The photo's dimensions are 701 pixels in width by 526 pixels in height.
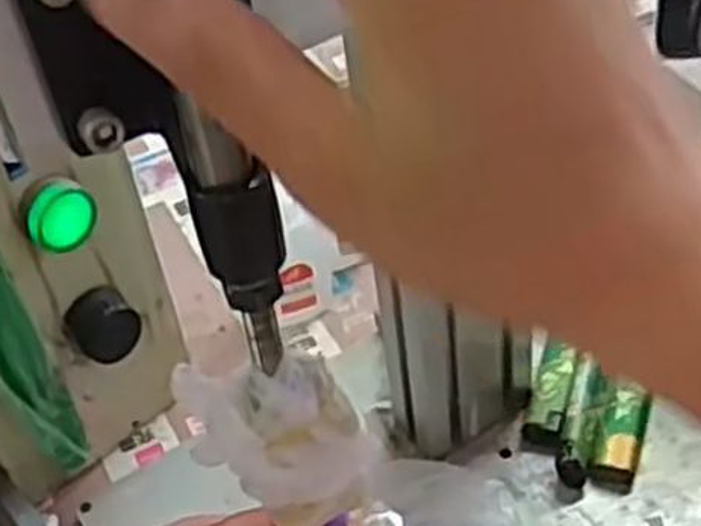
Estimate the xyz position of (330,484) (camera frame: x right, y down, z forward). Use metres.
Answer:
(-0.006, 0.071, 0.349)

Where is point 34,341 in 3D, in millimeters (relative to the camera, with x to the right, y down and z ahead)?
(-135, 34, 468)

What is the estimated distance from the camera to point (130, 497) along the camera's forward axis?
49.8 cm

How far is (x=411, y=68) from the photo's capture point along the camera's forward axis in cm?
19.6

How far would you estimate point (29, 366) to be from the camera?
0.472m

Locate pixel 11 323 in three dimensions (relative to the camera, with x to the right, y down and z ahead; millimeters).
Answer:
(-139, 25, 452)

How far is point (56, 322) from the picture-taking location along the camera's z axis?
472 mm

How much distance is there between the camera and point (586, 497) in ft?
1.566

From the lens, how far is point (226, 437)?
328 millimetres

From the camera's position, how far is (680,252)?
203mm

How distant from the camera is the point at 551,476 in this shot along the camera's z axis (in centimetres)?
48.3

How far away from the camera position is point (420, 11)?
0.632ft
